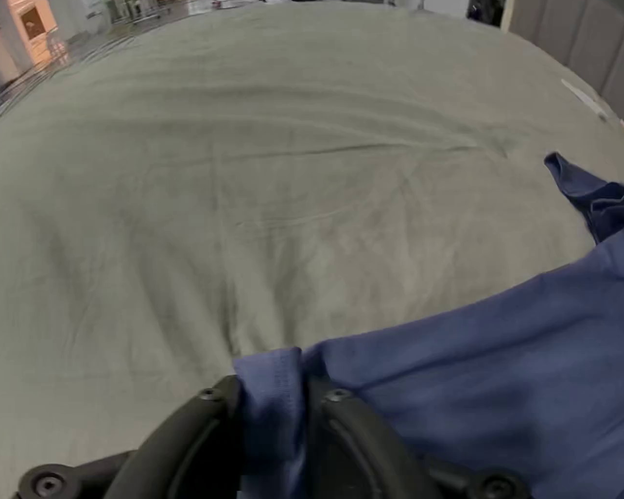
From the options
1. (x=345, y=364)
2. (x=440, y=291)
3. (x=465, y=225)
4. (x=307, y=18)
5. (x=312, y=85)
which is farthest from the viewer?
(x=307, y=18)

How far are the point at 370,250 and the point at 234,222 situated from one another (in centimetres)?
7.5

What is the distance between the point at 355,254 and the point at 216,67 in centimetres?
30.0

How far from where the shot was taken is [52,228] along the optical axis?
0.480 ft

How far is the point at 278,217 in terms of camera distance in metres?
0.151

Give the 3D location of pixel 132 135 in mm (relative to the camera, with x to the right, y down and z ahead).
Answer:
(-160, -108, 204)

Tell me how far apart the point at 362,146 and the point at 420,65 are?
219 mm

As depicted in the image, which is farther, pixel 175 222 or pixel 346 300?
pixel 175 222

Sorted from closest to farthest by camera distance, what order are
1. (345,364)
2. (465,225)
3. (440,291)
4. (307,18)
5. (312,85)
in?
(345,364), (440,291), (465,225), (312,85), (307,18)

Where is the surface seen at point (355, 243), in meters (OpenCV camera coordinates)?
(0.023, -0.003, 0.144)

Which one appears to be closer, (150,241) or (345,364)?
(345,364)

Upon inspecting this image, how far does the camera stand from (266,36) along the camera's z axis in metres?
0.354

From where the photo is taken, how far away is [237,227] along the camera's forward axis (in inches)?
5.78

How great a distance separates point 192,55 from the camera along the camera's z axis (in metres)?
0.321

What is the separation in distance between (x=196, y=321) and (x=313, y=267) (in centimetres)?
6.2

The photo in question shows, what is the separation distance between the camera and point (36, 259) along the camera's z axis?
5.16 inches

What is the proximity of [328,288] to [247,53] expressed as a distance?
1.125 feet

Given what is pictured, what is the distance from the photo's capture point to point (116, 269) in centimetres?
13.1

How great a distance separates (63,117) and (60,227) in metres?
0.265

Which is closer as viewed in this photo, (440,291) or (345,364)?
(345,364)

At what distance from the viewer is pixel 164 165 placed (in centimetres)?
17.7

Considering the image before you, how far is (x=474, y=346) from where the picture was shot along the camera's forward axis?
0.370 feet

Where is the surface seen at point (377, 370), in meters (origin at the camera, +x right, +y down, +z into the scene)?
(0.028, 0.050, 0.107)
